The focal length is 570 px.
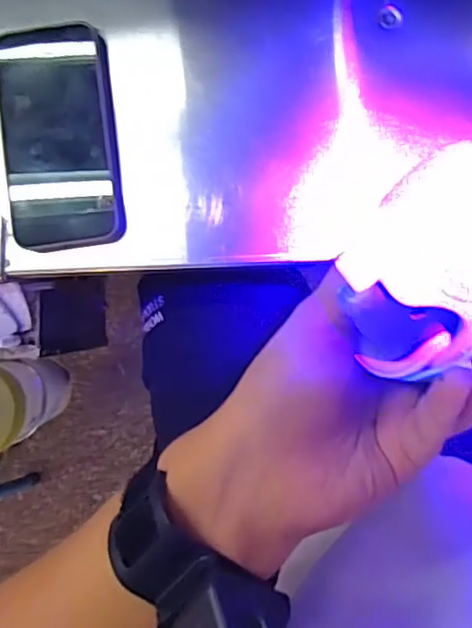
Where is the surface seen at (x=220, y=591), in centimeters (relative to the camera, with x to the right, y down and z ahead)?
(-0.4, 9.4, 21.1)

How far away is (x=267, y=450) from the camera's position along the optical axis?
0.240 m

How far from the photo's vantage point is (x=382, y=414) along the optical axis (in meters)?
0.262

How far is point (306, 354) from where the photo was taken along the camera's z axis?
246 millimetres

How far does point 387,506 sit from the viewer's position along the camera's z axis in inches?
14.17

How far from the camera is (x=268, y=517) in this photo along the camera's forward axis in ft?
0.784

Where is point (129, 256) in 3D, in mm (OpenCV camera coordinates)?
(-99, -58, 560)

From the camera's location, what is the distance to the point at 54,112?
0.427 metres

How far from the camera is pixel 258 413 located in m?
0.243

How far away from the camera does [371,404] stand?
26.7cm

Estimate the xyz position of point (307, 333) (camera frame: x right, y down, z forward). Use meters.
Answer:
(0.032, 0.007, 0.249)

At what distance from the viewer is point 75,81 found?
421 millimetres
